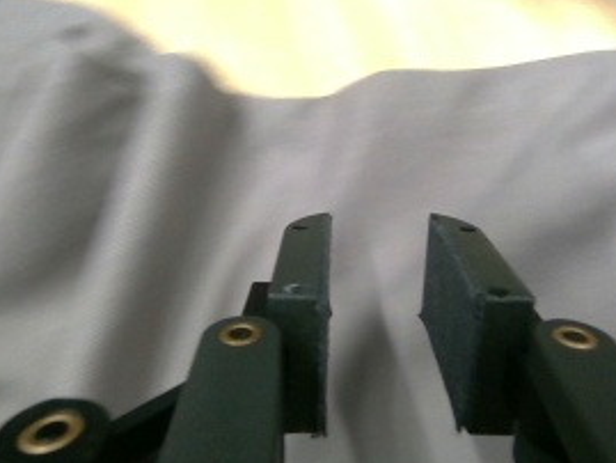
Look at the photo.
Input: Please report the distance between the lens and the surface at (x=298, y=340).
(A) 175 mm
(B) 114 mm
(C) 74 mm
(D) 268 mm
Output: (C)
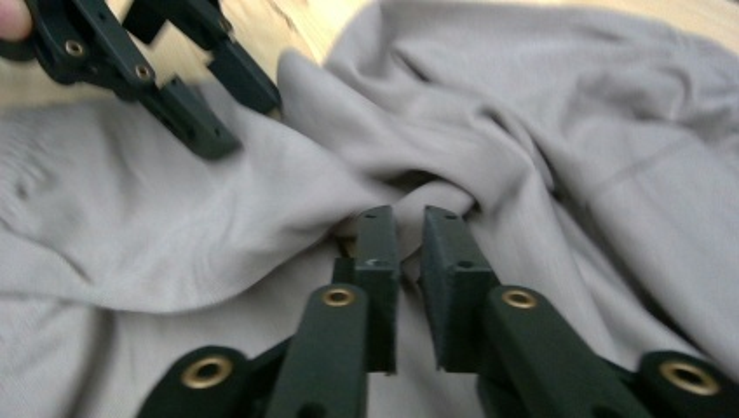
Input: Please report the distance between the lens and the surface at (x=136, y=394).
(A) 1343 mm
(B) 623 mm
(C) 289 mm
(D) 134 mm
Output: (D)
